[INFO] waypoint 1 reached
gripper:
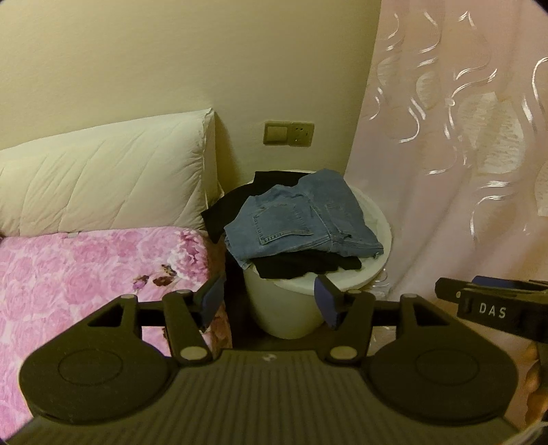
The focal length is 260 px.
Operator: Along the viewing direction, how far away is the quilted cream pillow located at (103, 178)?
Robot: The depth of the quilted cream pillow located at (103, 178) is 23.5 in.
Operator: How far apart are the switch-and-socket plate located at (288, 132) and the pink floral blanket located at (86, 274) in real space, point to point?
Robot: The estimated distance from the pink floral blanket located at (86, 274) to the switch-and-socket plate located at (288, 132) is 31.3 in.
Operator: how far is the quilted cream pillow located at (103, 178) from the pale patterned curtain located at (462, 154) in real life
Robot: distance from the pale patterned curtain located at (462, 154) to the quilted cream pillow located at (103, 178) is roughly 36.1 in
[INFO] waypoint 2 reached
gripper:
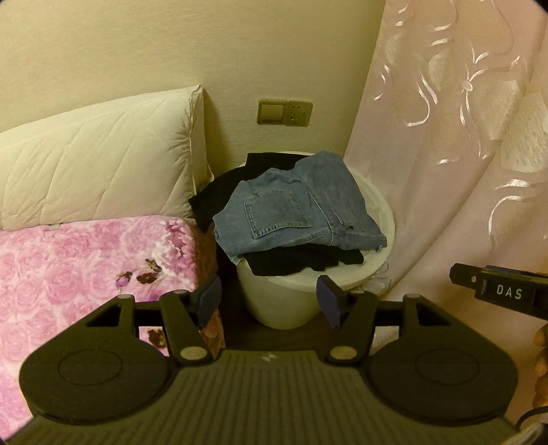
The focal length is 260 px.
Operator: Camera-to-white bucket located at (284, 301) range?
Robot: The distance between the lens and the white bucket located at (284, 301) is 26.8 in.
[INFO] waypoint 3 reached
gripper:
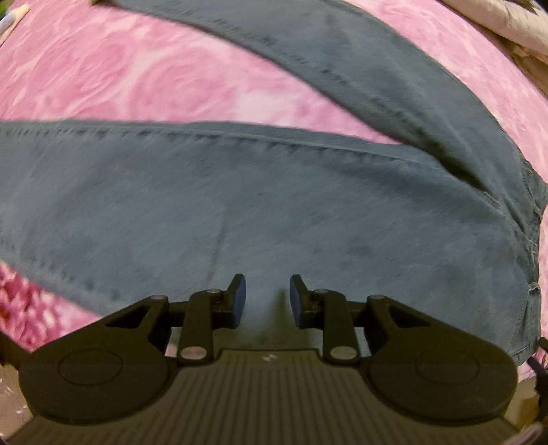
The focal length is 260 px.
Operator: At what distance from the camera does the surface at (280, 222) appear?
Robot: Measured from the camera, the surface at (280, 222) is 7.9 in away.
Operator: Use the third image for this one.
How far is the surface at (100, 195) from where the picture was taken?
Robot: The surface at (100, 195) has a depth from the camera of 7.6 in.
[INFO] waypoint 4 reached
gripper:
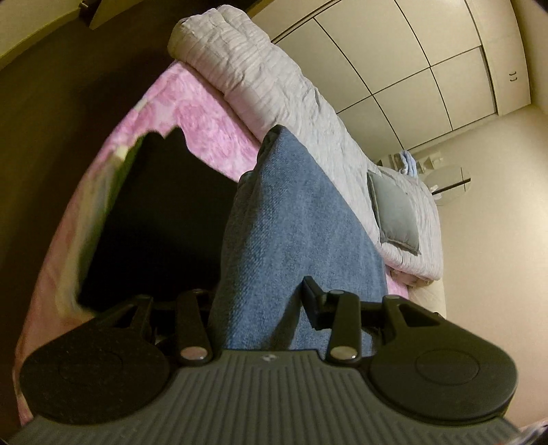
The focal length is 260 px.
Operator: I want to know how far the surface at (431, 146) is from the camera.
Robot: The estimated depth of the surface at (431, 146) from the camera is 86.4 in.
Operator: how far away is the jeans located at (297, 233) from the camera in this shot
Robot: The jeans located at (297, 233) appear at a camera distance of 5.6 in.
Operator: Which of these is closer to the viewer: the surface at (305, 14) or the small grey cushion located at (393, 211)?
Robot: Of the small grey cushion located at (393, 211) and the surface at (305, 14), the one nearer the lens is the small grey cushion located at (393, 211).
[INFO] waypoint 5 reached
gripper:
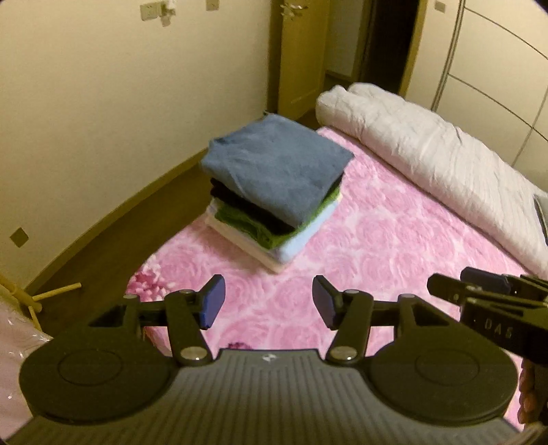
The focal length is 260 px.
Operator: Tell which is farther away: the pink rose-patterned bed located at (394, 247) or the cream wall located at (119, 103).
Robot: Comparing the cream wall located at (119, 103) and the pink rose-patterned bed located at (394, 247), the more distant object is the cream wall.
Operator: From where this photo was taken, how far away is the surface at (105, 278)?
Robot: From the lens, the surface at (105, 278) is about 43.1 in away.
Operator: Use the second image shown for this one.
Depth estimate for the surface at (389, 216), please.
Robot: The surface at (389, 216) is at a depth of 27.9 in.
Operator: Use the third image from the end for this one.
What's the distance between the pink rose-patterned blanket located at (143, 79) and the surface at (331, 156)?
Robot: The Euclidean distance from the pink rose-patterned blanket located at (143, 79) to the surface at (331, 156) measures 8.5 in.
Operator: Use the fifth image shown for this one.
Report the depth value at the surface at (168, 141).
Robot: From the lens, the surface at (168, 141) is about 55.1 in away.
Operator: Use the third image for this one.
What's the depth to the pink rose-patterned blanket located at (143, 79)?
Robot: In camera coordinates, the pink rose-patterned blanket located at (143, 79) has a depth of 8.7 in.
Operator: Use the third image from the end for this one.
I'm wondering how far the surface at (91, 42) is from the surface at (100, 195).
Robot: Measured point to point, the surface at (100, 195) and the surface at (91, 42) are 9.7 in apart.
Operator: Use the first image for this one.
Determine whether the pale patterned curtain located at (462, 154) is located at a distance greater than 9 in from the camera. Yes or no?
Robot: yes
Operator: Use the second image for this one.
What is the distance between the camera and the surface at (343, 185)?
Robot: From the lens, the surface at (343, 185) is about 27.4 in away.
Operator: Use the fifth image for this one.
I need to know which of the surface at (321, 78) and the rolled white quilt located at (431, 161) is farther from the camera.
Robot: Measured from the camera, the farther of the surface at (321, 78) and the rolled white quilt located at (431, 161) is the surface at (321, 78).
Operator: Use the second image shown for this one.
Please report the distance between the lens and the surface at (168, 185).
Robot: Relative to the camera, the surface at (168, 185) sits at a depth of 24.5 in.
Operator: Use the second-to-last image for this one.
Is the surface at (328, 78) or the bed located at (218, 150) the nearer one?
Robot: Between the surface at (328, 78) and the bed located at (218, 150), the lens is nearest to the bed located at (218, 150).
